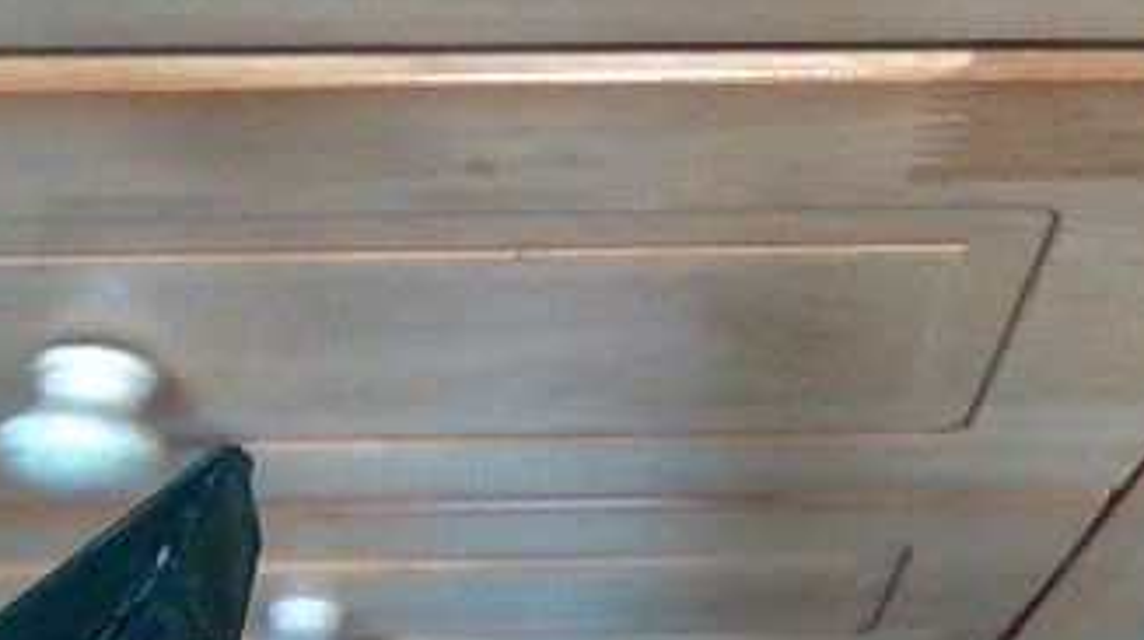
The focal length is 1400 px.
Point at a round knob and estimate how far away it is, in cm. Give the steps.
Location: (78, 442)
Edge pixels: (78, 344), (78, 491)
Span in pixels = 491 - 344 = 147 px
Actual span ≈ 2.2 cm
Distance = focal length · actual span / span in pixels = 1400 · 2.2 / 147 = 21.0 cm
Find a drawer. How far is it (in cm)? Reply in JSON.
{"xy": [925, 267], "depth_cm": 20.0}
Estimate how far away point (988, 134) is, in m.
0.173
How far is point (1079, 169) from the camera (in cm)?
18.0
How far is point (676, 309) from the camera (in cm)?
21.0
